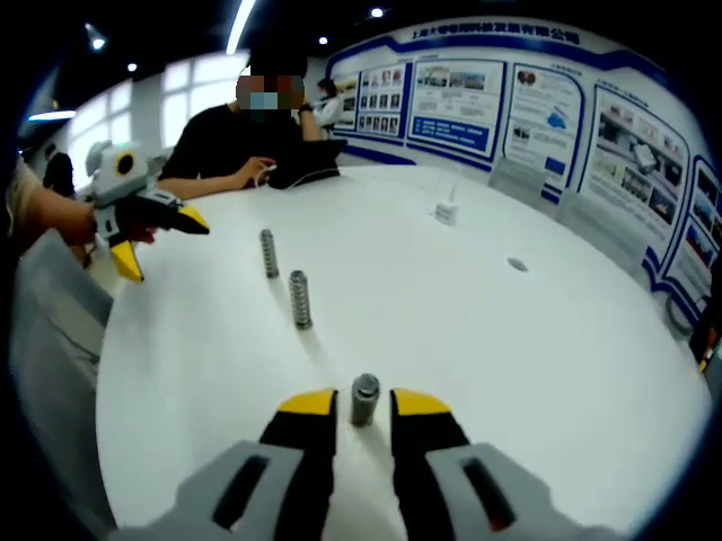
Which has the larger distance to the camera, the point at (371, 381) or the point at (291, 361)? Of the point at (371, 381) and the point at (291, 361), the camera is farther from the point at (291, 361).
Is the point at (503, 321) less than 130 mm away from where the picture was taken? no
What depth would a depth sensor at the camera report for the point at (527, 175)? The estimated depth of the point at (527, 175) from the camera is 1364 mm.
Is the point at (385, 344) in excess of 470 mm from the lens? no
